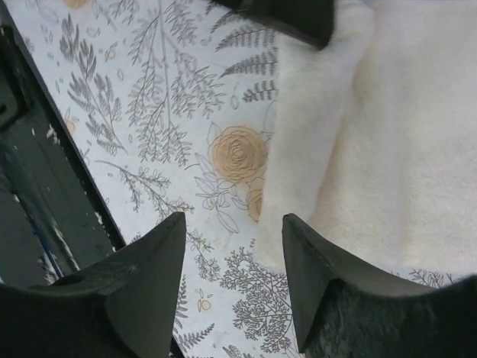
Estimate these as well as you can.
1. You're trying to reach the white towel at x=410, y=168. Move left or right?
Right
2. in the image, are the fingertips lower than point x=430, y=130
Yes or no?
Yes
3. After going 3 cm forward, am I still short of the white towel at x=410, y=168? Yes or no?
Yes
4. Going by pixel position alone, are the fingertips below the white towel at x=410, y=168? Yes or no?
Yes
